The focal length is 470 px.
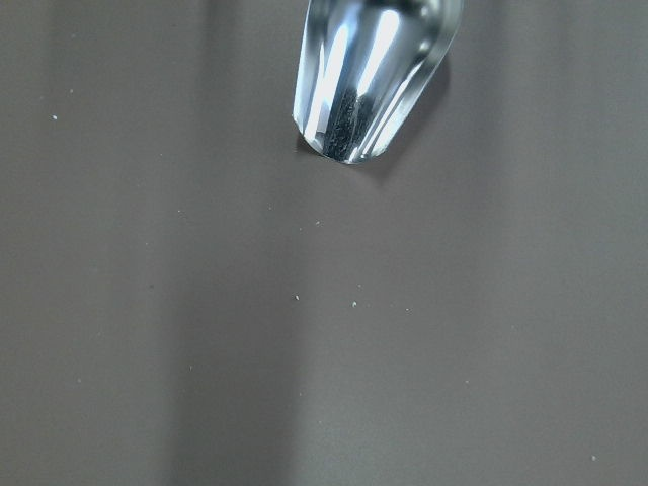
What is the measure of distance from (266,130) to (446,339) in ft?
0.640

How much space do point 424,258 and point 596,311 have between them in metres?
0.121

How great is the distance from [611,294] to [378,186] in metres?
0.174

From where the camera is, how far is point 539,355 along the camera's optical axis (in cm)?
31.9

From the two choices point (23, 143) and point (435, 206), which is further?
point (23, 143)

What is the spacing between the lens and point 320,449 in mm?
326

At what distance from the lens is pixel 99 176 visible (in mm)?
345

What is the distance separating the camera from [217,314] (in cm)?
33.5

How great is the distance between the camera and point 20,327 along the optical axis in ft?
1.128

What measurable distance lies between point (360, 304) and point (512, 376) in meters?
0.114

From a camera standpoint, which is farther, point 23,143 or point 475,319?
point 23,143

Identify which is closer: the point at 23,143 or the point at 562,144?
the point at 562,144

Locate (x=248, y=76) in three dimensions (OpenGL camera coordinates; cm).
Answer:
(-5.6, 12.0, -34.1)

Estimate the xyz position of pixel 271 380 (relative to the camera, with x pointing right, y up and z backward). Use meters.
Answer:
(-0.038, -0.098, -0.331)

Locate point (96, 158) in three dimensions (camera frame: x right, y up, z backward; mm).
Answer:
(-169, 61, -346)

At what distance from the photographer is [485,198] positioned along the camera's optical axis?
1.069ft

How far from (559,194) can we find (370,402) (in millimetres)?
194

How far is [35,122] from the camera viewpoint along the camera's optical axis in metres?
0.350

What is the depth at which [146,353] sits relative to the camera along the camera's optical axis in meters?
0.337

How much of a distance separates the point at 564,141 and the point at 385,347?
190mm

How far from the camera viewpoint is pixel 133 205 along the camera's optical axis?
1.123ft
